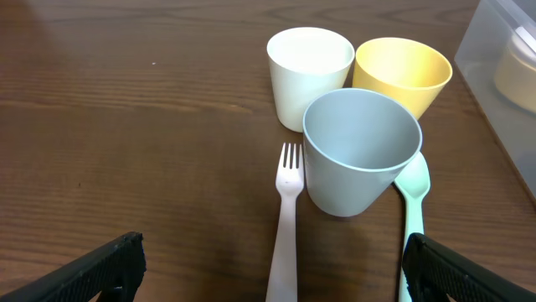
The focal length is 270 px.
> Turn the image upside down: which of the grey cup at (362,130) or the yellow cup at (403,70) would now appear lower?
the yellow cup
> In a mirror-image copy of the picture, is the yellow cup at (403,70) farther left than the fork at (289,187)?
yes
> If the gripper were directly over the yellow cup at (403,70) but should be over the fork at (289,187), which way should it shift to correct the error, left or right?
left
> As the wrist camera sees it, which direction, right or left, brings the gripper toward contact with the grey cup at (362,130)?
right
